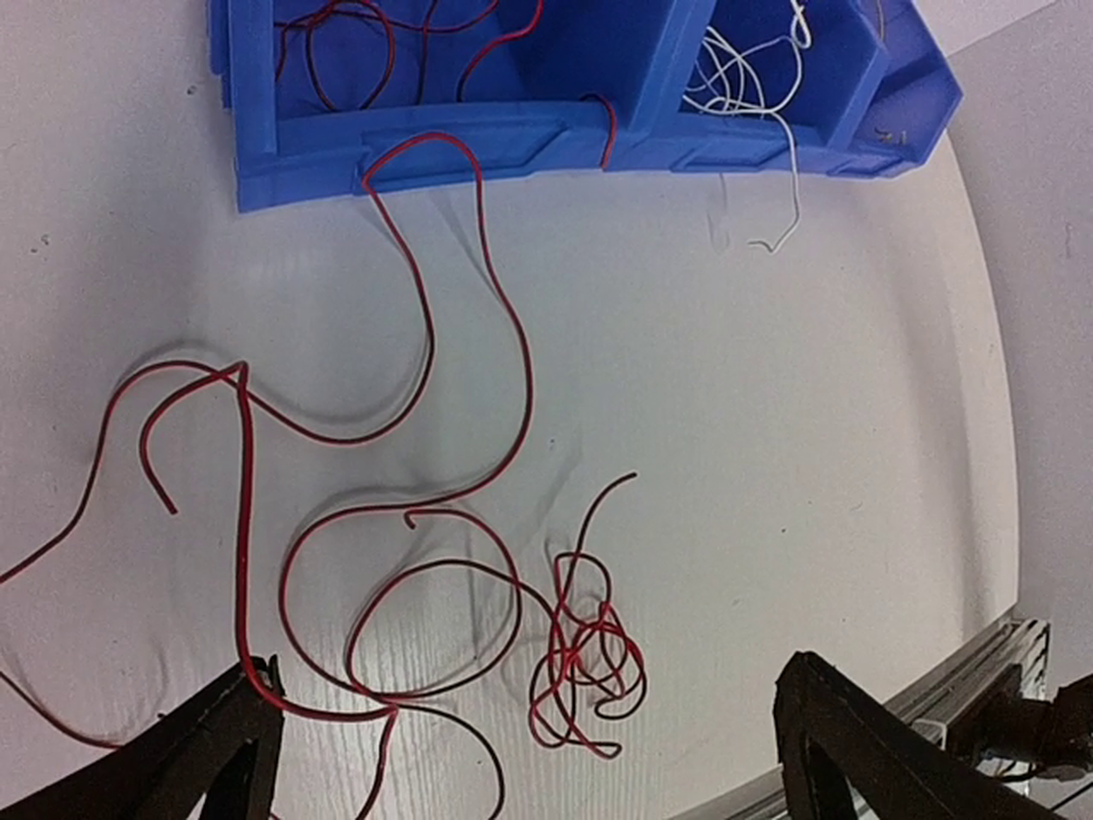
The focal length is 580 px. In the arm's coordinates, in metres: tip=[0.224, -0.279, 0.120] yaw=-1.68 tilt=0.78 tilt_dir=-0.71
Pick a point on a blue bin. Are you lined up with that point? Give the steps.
Blue bin: pixel (291, 163)
Going straight down, the gripper lands at: (367, 600)
Offset right in the image: about -0.043 m
Offset up in the image: about 0.130 m
Image right, in the arm's axes = (cos(yaw), sin(yaw)) = (cos(-1.68), sin(-1.68)) = (-0.109, -0.994)
Image up, in the arm's axes = (-sin(yaw), cos(yaw)) = (0.994, -0.109)
Move = offset right * image right + offset up * image up = -0.043 * (-0.109, -0.994) + 0.130 * (0.994, -0.109) = (0.134, 0.029) m
New position = tip + move = (0.224, -0.279) + (0.134, 0.029) = (0.358, -0.250) m
Distance to move = sqrt(0.134^2 + 0.029^2) = 0.137 m
Lined up (within 0.02 m)? 0.137 >= 0.02, so no
